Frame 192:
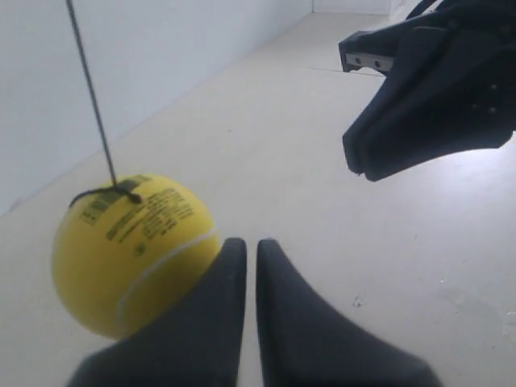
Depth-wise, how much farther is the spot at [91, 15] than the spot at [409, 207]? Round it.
5 inches behind.
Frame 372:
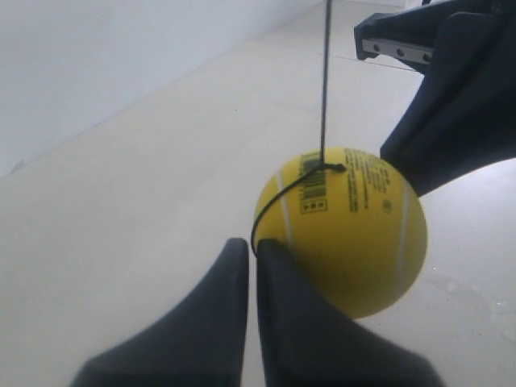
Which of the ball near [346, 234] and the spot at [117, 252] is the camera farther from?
The farther one is the spot at [117, 252].
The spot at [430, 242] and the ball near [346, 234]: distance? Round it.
They're about 14 inches apart.
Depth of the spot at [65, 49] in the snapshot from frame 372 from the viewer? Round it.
Approximately 23 inches.
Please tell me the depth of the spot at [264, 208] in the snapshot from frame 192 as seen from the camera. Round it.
Roughly 20 inches from the viewpoint.
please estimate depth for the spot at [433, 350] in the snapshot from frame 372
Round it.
It's roughly 13 inches from the lens.
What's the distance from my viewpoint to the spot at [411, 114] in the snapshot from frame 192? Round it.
Somewhere near 7 inches.
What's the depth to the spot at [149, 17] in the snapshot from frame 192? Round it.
The camera is 27 inches from the spot at [149, 17] in the snapshot from frame 192.
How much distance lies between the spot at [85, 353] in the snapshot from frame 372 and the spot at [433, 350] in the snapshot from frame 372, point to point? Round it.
Just about 12 inches.
